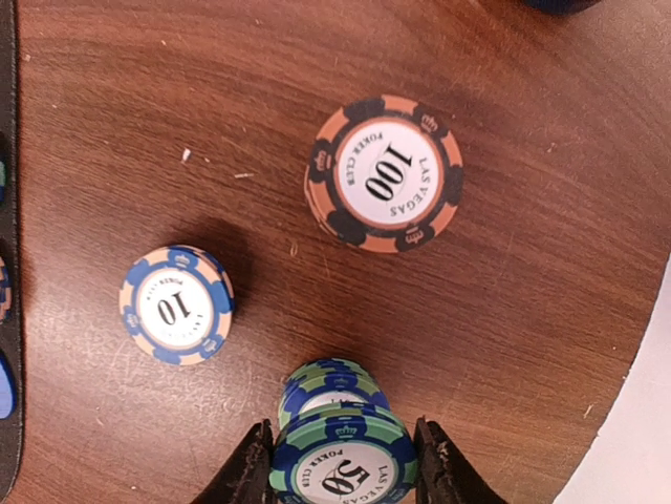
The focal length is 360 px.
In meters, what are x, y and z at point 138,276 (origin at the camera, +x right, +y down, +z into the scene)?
(-0.067, 0.009, 0.105)

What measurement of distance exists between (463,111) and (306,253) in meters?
0.082

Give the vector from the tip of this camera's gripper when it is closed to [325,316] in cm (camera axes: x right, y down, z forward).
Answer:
(-0.7, -3.0, 3.7)

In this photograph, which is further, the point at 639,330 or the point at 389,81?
the point at 639,330

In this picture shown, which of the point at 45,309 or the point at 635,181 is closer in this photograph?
the point at 45,309

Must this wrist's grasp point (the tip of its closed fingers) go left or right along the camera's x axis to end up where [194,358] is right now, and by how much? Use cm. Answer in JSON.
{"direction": "left", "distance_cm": 5.1}

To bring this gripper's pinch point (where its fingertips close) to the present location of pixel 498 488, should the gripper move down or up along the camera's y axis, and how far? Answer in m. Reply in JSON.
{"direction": "down", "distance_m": 0.074}

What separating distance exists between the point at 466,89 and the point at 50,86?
7.01 inches

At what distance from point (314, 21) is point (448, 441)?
0.146 m

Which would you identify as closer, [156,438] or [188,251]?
[188,251]

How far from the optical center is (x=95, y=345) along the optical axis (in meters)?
0.122

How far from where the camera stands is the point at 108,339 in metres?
0.122

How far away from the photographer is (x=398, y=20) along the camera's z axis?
12.0 cm

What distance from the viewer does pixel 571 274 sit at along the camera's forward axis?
5.45 inches

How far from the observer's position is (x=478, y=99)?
0.415ft

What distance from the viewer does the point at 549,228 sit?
13.5 centimetres

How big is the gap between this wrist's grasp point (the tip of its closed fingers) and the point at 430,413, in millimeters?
61

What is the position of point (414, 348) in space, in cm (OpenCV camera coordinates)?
(2.9, 3.8, 13.4)

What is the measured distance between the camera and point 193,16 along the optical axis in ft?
0.369

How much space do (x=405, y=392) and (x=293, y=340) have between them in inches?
1.99

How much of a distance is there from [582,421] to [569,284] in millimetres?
85

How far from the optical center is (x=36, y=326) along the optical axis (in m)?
0.118

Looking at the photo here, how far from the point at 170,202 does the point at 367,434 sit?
102 mm

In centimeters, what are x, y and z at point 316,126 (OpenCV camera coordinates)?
(-0.9, -4.4, 12.2)

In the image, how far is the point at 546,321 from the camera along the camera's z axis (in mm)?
139
